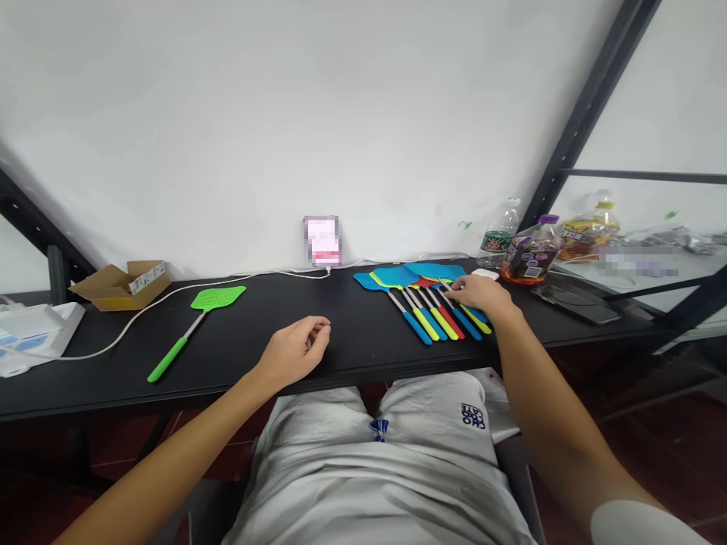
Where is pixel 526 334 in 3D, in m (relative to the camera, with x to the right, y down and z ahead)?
(0.231, 0.116, 0.354)

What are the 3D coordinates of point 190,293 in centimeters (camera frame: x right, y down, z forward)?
(-41.3, 6.4, 55.4)

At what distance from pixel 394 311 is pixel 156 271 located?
1.857 ft

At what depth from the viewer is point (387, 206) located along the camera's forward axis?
0.650 metres

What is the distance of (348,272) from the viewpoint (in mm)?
670

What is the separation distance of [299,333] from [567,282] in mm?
983

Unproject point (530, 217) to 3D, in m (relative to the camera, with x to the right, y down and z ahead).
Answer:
(0.462, -0.205, 0.696)

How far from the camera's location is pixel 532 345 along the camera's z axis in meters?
0.343

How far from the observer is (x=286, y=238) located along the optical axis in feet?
2.040

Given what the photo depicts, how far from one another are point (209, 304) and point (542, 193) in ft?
2.905

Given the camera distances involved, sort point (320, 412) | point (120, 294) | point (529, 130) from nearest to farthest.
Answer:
point (320, 412), point (120, 294), point (529, 130)

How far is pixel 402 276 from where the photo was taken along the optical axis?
1.981 ft

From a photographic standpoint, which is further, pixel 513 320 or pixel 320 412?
pixel 320 412

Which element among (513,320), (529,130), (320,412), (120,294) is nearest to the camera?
(513,320)

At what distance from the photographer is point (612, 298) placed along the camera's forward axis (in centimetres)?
54.7

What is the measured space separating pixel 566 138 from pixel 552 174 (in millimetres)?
93

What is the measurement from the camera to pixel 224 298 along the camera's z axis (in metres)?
0.530

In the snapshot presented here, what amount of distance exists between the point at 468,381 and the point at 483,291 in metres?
0.288

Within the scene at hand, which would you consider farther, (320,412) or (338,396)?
(338,396)

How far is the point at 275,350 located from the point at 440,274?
452 mm

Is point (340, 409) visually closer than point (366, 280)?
Yes

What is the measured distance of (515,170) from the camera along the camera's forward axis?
620 millimetres

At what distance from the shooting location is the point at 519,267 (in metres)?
0.559
